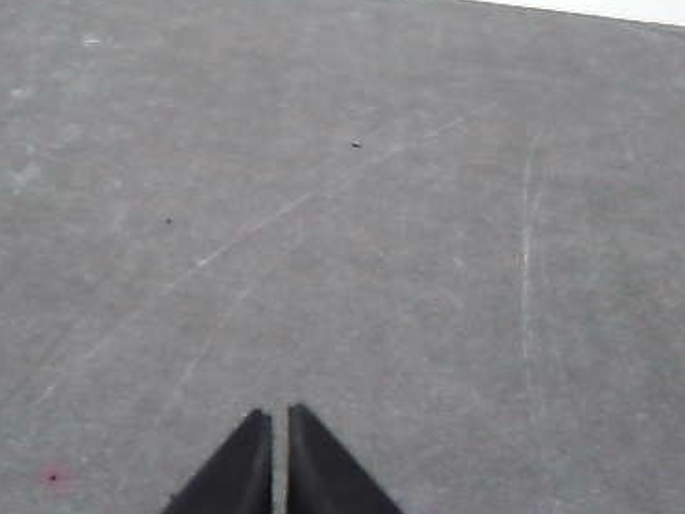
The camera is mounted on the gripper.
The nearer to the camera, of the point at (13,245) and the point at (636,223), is the point at (13,245).
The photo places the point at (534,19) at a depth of 680 mm.
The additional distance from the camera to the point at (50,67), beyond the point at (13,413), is 215 mm.
